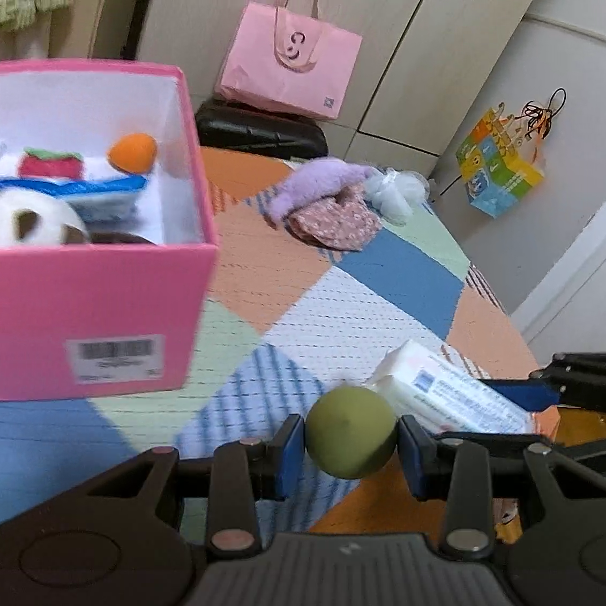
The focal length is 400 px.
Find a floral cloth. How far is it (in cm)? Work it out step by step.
Location: (336, 219)
Opposite edges: (322, 199), (346, 251)
Size in pixels = √((346 − 322)² + (251 − 199)²) = 57 px
True size ≈ 5.6 cm
Distance = focal length × true size / size in pixels = 400 × 5.6 / 57 = 39.3 cm
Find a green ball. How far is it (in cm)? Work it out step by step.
Location: (352, 430)
Opposite edges: (348, 479), (353, 386)
Size in pixels = √((353 − 348)² + (479 − 386)²) = 93 px
True size ≈ 3.7 cm
Distance = focal length × true size / size in pixels = 400 × 3.7 / 93 = 15.9 cm
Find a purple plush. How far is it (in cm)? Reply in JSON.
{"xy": [311, 186], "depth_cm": 35.9}
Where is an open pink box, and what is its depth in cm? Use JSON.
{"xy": [64, 316], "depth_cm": 13.8}
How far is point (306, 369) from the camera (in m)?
0.27
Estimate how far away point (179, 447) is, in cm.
19.8
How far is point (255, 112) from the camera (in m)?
0.86
